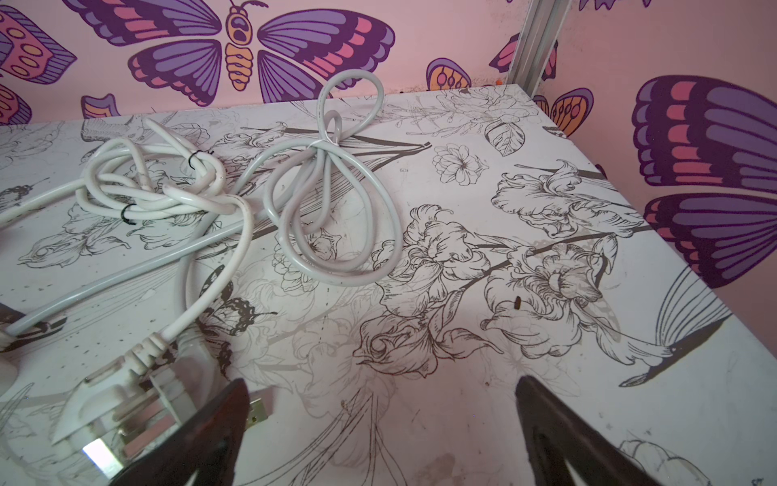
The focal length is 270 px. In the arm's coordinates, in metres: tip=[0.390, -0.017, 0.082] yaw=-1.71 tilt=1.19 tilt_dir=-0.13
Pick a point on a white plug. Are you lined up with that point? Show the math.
White plug: at (109, 417)
Going straight down, the gripper lands at: (385, 432)
Offset right in the image ≈ -0.130 m
Offset up in the image ≈ 0.001 m
Image right, in the arm's axes = (cos(yaw), sin(yaw)) = (cos(-1.71), sin(-1.71)) = (-0.139, -0.990)
Image up, in the arm's axes = (-sin(yaw), cos(yaw)) = (0.990, -0.139)
Move = offset right * image right + offset up * image up = -0.130 * (-0.139, -0.990) + 0.001 * (0.990, -0.139) = (0.019, 0.129) m
Goal = tip + move = (0.390, -0.017) + (0.019, 0.129) = (0.409, 0.112) m
Distance to move = sqrt(0.019^2 + 0.129^2) = 0.130 m
Lined up (within 0.02 m)? 0.130 >= 0.02, so no
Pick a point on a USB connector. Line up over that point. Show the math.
USB connector: at (259, 410)
Going straight down, the gripper lands at: (385, 432)
Offset right in the image ≈ -0.069 m
Offset up in the image ≈ 0.009 m
Image right, in the arm's axes = (cos(yaw), sin(yaw)) = (cos(-1.71), sin(-1.71)) = (-0.139, -0.990)
Image up, in the arm's axes = (-sin(yaw), cos(yaw)) = (0.990, -0.139)
Move = offset right * image right + offset up * image up = -0.069 * (-0.139, -0.990) + 0.009 * (0.990, -0.139) = (0.019, 0.067) m
Goal = tip + move = (0.390, -0.017) + (0.019, 0.067) = (0.409, 0.050) m
Distance to move = sqrt(0.019^2 + 0.067^2) = 0.070 m
Lined up already (within 0.02 m)? 0.070 >= 0.02, so no
